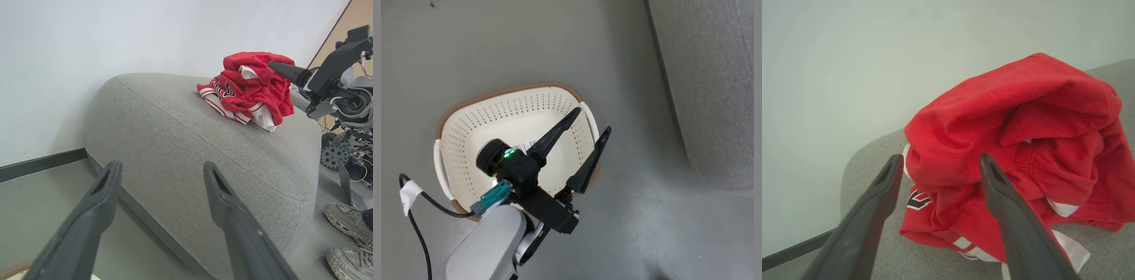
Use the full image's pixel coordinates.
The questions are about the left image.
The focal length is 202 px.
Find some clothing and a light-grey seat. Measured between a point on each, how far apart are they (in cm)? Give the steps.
Clothing: at (247, 90), depth ≈ 42.2 cm
Light-grey seat: at (193, 139), depth ≈ 38.5 cm
Gap in the image plane ≈ 16.0 cm
Depth gap = 42.2 - 38.5 = 3.7 cm
Straight-line distance = sqrt(gap in the image plane^2 + depth gap^2) = sqrt(16.0^2 + 3.7^2) = 16.4 cm
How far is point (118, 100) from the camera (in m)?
0.459
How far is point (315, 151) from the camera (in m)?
0.515
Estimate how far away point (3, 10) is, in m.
0.318
